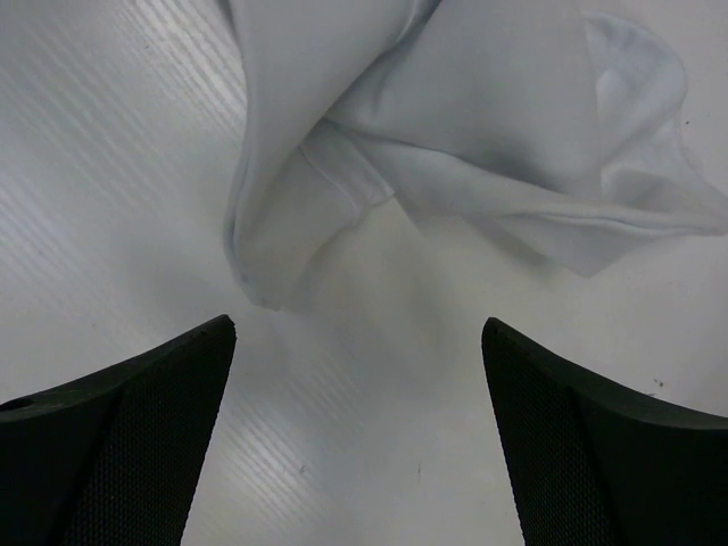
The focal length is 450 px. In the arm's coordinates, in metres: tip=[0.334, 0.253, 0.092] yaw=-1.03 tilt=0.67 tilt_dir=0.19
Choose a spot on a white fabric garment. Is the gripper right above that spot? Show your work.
White fabric garment: at (524, 114)
Spot straight below the gripper: (322, 271)
Gap right in the image ≈ 0.063 m
Gap up in the image ≈ 0.070 m
Image right, in the arm's axes = (cos(yaw), sin(yaw)) = (cos(-1.03), sin(-1.03)) = (0.515, -0.857)
Image up, in the arm's axes = (-sin(yaw), cos(yaw)) = (0.857, 0.515)
Move = gap right × image right + gap up × image up = 0.063 × (0.515, -0.857) + 0.070 × (0.857, 0.515) = (0.092, -0.018) m
Target = tip + move = (0.334, 0.253) + (0.092, -0.018) = (0.426, 0.235) m
Length of the move = √(0.092² + (-0.018)²) = 0.094 m
Lined up (within 0.02 m)? 0.094 ≥ 0.02, so no
